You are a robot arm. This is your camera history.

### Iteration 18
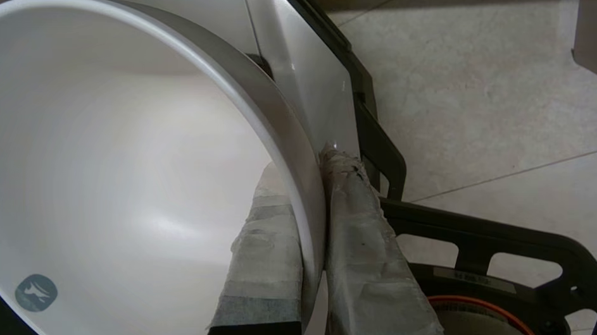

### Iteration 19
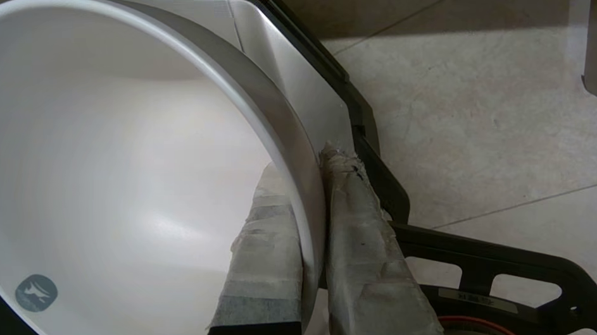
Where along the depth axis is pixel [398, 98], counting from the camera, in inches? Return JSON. {"result_in": 25.3}
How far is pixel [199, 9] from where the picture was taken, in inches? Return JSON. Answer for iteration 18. {"result_in": 18.5}
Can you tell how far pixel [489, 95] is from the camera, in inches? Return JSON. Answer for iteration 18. {"result_in": 25.3}
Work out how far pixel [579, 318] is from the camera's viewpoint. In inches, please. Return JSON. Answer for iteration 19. {"result_in": 8.7}
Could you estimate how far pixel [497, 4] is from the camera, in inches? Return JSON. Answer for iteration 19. {"result_in": 22.2}
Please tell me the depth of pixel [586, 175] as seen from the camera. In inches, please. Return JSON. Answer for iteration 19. {"result_in": 23.7}
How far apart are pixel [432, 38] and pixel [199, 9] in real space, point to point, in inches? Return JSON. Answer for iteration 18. {"result_in": 14.0}
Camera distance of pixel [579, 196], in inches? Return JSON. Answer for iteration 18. {"result_in": 26.1}
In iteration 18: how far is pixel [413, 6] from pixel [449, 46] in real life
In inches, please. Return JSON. {"result_in": 3.2}
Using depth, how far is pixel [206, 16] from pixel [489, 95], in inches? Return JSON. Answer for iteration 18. {"result_in": 17.3}
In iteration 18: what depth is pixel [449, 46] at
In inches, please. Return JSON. {"result_in": 24.9}
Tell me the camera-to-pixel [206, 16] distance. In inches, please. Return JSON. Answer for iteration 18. {"result_in": 18.5}
